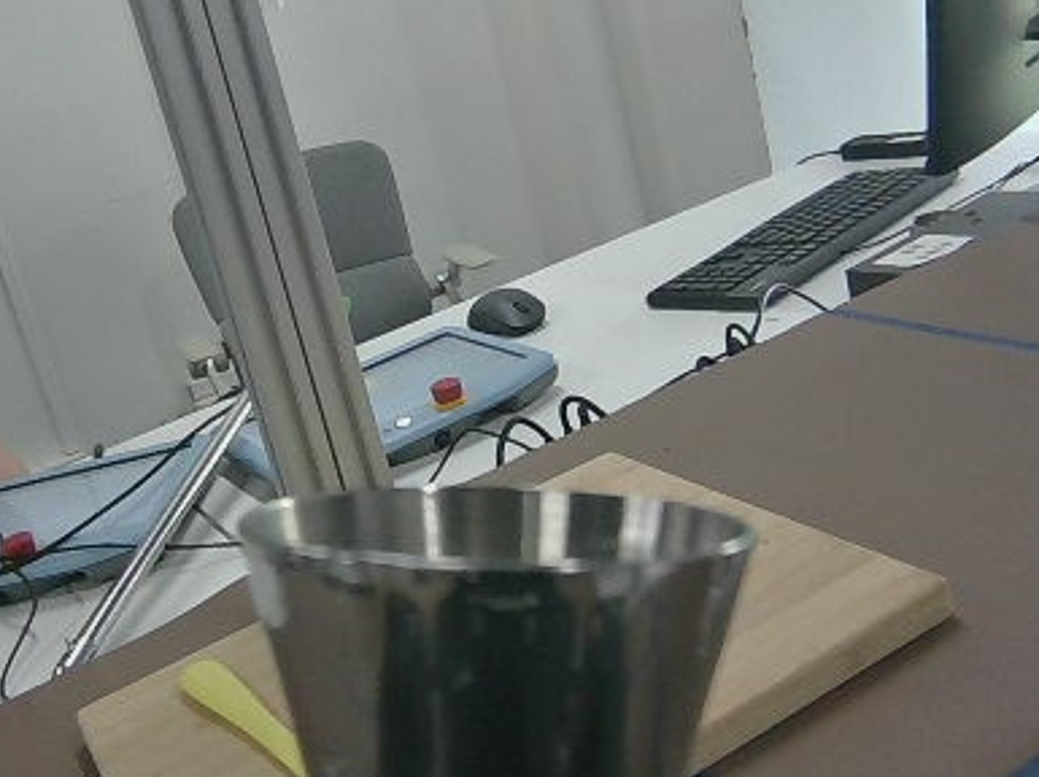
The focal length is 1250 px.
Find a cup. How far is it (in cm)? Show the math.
Position in the image: (492, 702)
Edge pixels: (292, 714), (700, 714)
Apparent span = 700 - 292 = 408 px
Real span ≈ 5.5 cm
Depth = focal length · real span / apparent span = 1250 · 5.5 / 408 = 16.9 cm
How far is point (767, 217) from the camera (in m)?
1.555
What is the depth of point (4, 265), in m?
2.531
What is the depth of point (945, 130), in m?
1.030
